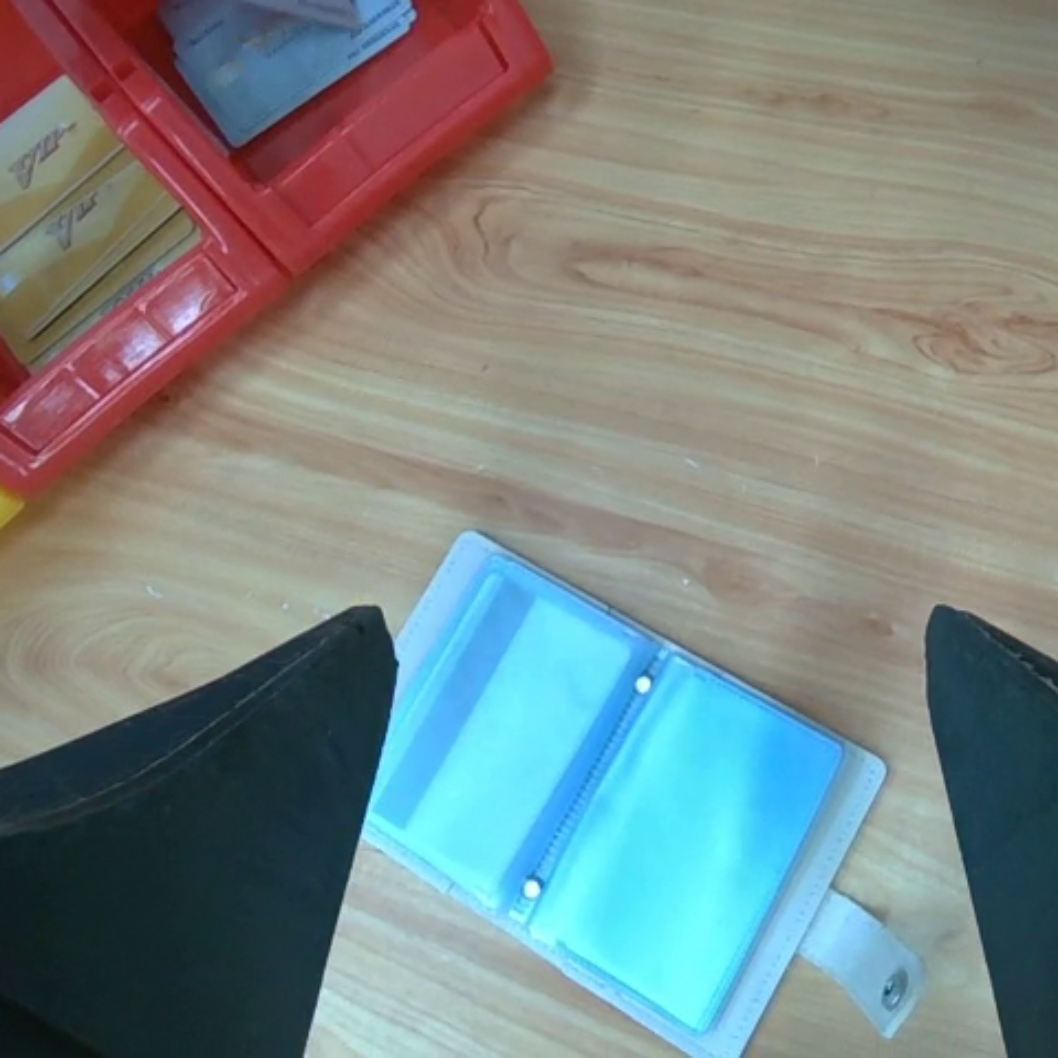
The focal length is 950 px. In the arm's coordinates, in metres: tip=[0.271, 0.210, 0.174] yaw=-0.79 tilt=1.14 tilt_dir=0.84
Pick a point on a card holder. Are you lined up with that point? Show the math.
Card holder: at (611, 799)
Where the gripper would land if it went straight down: (715, 705)
Offset right in the picture ≈ -0.032 m
Offset up in the picture ≈ -0.028 m
Picture right, in the arm's axes = (cos(yaw), sin(yaw)) = (cos(-0.79), sin(-0.79)) = (0.704, -0.710)
Picture up, in the arm's axes = (-sin(yaw), cos(yaw)) = (0.710, 0.704)
Move = offset right × picture right + offset up × picture up = -0.032 × (0.704, -0.710) + (-0.028) × (0.710, 0.704) = (-0.042, 0.003) m
New position = tip + move = (0.271, 0.210) + (-0.042, 0.003) = (0.229, 0.213) m
Length of the move = √((-0.042)² + 0.003²) = 0.042 m
Lined up (within 0.02 m)? 0.042 ≥ 0.02, so no
